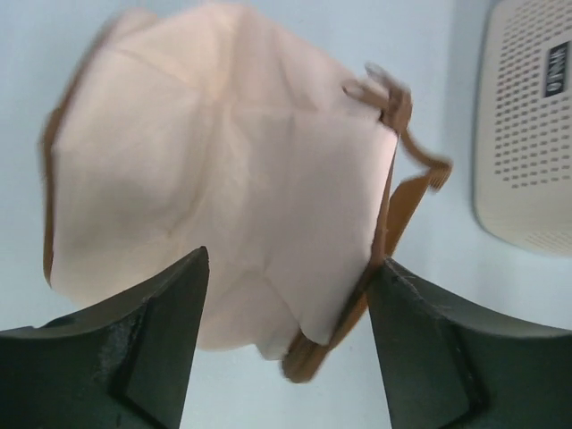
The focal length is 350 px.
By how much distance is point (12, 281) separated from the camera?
0.244 metres

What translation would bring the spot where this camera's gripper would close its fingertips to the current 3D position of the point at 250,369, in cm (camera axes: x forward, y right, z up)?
(15.9, -3.2, -11.7)

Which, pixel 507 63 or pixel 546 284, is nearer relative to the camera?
pixel 507 63

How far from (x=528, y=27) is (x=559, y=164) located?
0.625ft

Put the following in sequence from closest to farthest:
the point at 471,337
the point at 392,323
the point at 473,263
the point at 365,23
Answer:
the point at 471,337, the point at 392,323, the point at 365,23, the point at 473,263

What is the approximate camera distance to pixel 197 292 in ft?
0.446

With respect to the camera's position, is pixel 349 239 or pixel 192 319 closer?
pixel 192 319

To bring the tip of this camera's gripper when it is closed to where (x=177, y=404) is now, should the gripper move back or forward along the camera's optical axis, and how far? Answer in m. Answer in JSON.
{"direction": "back", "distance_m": 0.036}

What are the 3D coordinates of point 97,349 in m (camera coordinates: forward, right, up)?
(0.067, -0.037, -0.025)

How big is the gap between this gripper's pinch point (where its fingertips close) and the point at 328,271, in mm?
26

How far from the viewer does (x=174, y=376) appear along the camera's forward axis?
0.110m

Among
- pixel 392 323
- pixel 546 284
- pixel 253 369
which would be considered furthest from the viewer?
pixel 546 284

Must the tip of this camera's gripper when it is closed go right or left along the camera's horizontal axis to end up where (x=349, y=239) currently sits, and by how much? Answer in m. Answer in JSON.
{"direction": "right", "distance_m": 0.030}

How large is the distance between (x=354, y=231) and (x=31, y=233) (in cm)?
23.6

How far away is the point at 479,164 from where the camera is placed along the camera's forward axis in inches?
17.04

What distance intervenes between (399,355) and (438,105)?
404 millimetres

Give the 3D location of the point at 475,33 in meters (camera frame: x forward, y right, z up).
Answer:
(0.476, 0.257, 0.253)

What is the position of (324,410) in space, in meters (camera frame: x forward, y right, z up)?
(0.335, 0.035, -0.187)

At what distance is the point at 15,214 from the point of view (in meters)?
0.248

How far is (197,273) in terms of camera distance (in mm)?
137

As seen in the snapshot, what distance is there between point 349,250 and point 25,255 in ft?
0.772

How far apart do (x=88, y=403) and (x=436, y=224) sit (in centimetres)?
40.9

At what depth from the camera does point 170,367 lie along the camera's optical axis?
0.106m

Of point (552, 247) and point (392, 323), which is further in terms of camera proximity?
point (552, 247)

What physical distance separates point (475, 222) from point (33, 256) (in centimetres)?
46.3

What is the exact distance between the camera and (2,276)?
242 mm

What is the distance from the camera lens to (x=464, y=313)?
0.082 metres
